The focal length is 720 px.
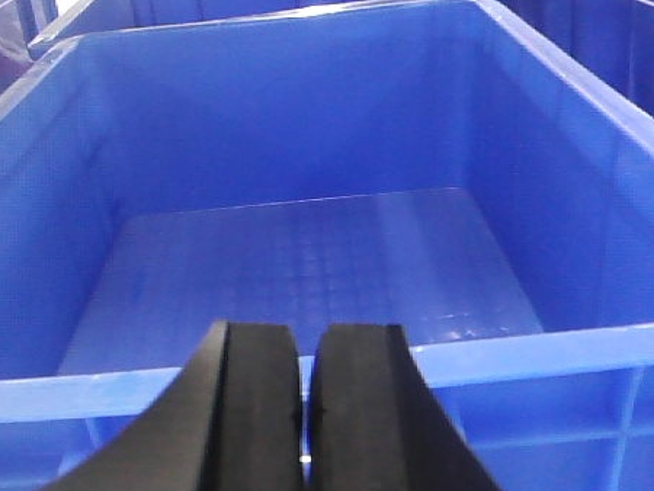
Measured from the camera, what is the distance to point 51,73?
459mm

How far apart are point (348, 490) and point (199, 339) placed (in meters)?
0.380

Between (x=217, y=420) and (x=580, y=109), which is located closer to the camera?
(x=217, y=420)

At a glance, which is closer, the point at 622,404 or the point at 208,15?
the point at 622,404

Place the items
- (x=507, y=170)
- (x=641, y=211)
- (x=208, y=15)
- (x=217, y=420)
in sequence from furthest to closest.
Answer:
(x=208, y=15), (x=507, y=170), (x=641, y=211), (x=217, y=420)

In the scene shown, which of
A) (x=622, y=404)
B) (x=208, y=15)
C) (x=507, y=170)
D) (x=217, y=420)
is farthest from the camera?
(x=208, y=15)

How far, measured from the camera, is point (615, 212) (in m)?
0.313

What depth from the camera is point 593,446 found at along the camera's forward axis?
0.202m

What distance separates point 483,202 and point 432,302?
0.116m

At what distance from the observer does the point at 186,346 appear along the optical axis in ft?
1.449

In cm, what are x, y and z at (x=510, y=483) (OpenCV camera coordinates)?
(5.1, 6.6, 20.7)

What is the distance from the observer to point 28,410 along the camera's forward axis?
0.587 feet

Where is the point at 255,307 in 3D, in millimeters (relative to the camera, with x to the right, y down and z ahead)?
(-48, 41, 474)

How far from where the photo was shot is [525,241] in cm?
45.5

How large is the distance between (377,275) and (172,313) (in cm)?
14.1

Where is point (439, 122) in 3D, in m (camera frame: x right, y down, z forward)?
(0.089, -0.097, 0.571)

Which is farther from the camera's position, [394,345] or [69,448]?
[69,448]

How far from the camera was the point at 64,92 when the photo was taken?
1.566 feet

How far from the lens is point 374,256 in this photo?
51.9 centimetres

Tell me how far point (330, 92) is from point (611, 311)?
0.307 m

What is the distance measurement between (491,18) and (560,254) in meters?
0.183

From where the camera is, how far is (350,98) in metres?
0.565

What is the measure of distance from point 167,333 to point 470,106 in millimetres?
284
